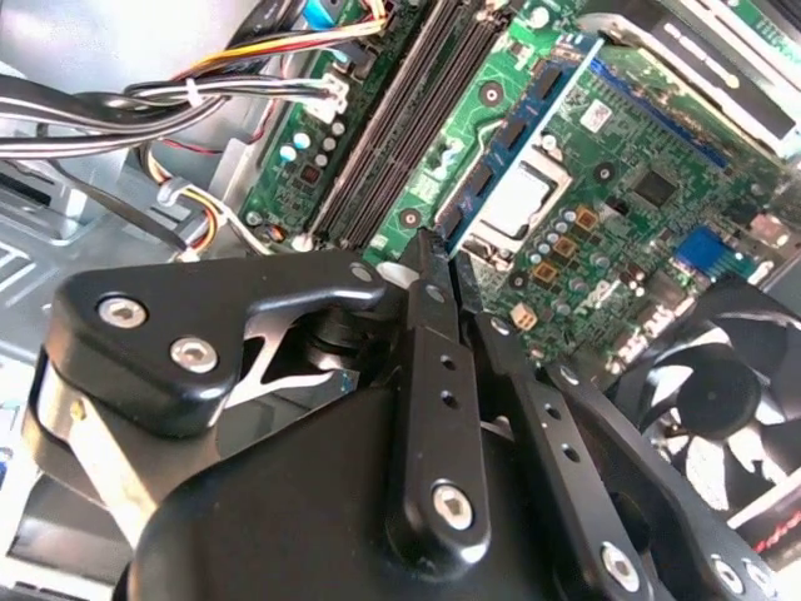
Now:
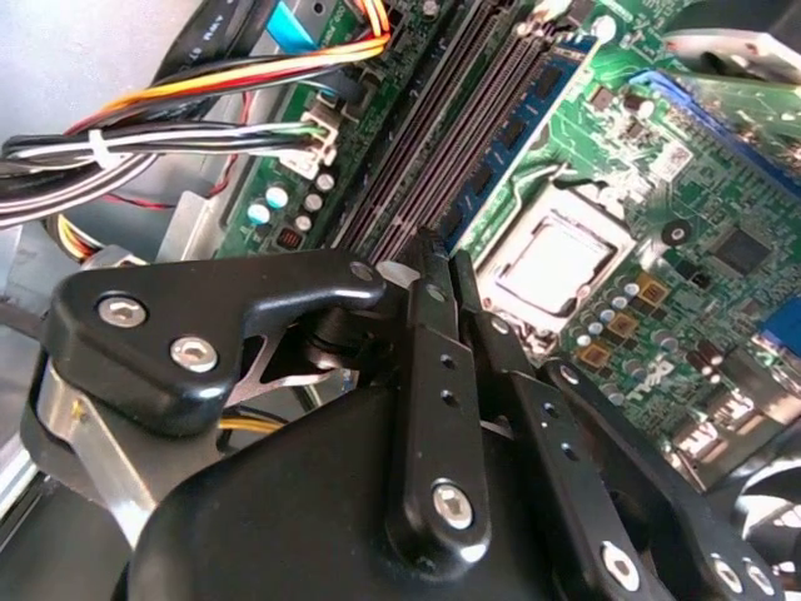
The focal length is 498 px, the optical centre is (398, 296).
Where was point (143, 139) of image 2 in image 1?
[220, 85]
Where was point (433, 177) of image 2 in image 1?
[417, 127]
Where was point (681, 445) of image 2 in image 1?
[619, 352]
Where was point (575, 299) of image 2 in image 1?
[527, 226]
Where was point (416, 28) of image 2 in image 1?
[404, 15]
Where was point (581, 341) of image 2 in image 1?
[533, 259]
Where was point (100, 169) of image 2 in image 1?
[190, 107]
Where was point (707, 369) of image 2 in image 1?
[634, 284]
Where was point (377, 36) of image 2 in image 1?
[376, 19]
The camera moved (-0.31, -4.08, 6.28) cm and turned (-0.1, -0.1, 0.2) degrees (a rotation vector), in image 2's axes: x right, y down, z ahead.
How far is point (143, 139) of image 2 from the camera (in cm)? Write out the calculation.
Same point in image 1: (220, 85)
Lens distortion: small
With the camera's turn undone = (220, 85) rotated by (0.1, 0.1, -0.2) degrees = (220, 85)
Disparity in x = 220 - 143 = 77 px
Pixels from centre = 220 - 398 = -178 px
Depth = (focal length · move right - pixels from centre · move ahead) / disparity = (498 · (-0.31) - (-178) · 6.28) / 77 = (-154.38 - (-1117.84)) / 77 = 963.46 / 77 = 12.5 cm
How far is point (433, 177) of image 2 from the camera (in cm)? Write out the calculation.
Same point in image 1: (417, 127)
Lens distortion: small
With the camera's turn undone = (417, 127) rotated by (0.1, 0.1, -0.2) degrees = (417, 126)
Disparity in y = 126 - 177 = -51 px
Pixels from centre = 126 - 296 = -170 px
Depth = (focal length · move down - pixels from centre · move ahead) / disparity = (498 · (-4.08) - (-170) · 6.28) / (-51) = (-2031.84 - (-1067.6)) / (-51) = -964.24 / (-51) = 18.9 cm
